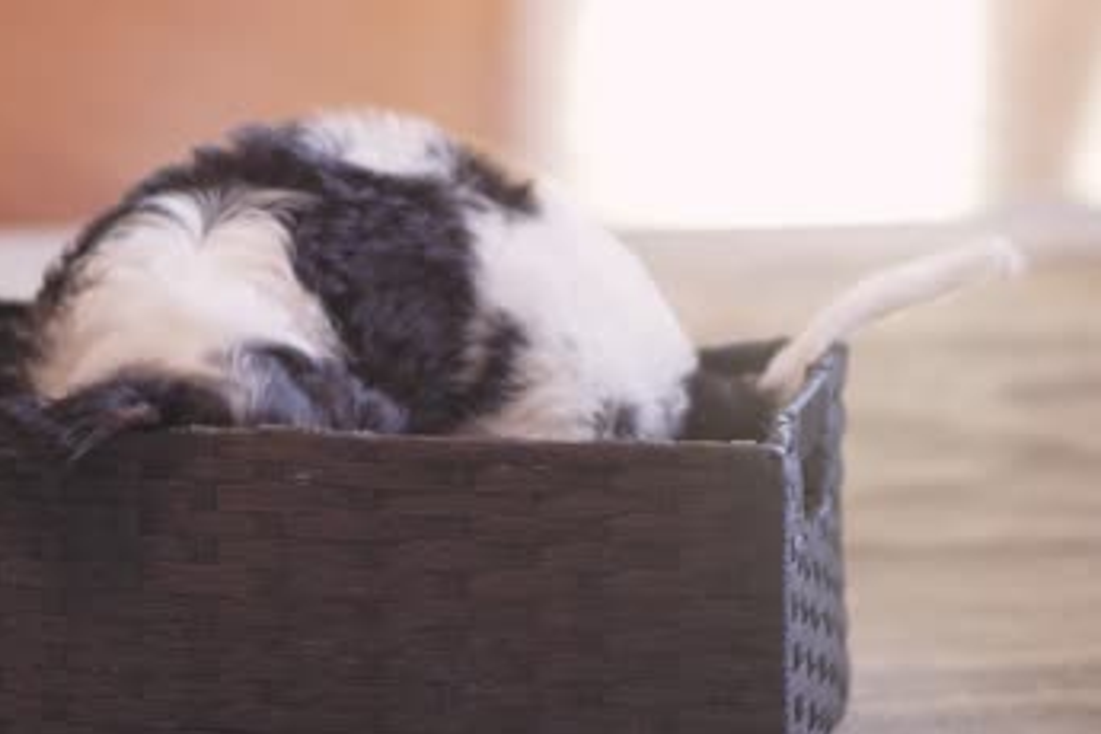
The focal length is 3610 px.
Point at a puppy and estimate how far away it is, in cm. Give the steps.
Location: (381, 304)
Edges: (46, 285), (1003, 266)
Size in the image = sqrt((1003 - 46)^2 + (285 - 266)^2) = 957 px
Real size: about 28.5 cm
Depth = focal length * real size / size in the image = 3610 * 28.5 / 957 = 107.5 cm
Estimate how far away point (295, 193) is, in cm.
109.0
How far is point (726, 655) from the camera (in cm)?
102.0
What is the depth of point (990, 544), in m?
1.381
